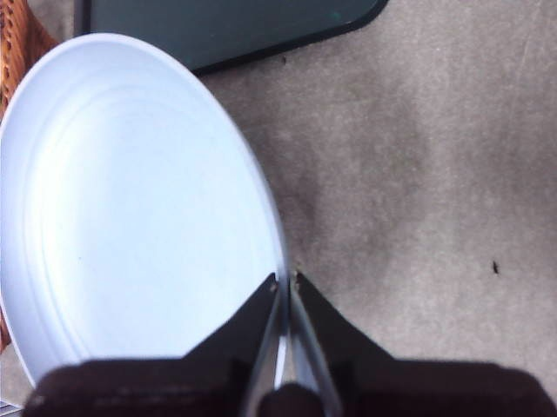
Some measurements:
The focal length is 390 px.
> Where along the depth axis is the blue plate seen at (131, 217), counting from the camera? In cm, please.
19.7 centimetres
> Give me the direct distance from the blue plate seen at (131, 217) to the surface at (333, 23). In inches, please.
6.1 inches
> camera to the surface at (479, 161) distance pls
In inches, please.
7.5 inches
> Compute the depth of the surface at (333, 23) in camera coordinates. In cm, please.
22.5 centimetres
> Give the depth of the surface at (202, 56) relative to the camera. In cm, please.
27.0 centimetres
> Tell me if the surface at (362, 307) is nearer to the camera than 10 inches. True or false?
true
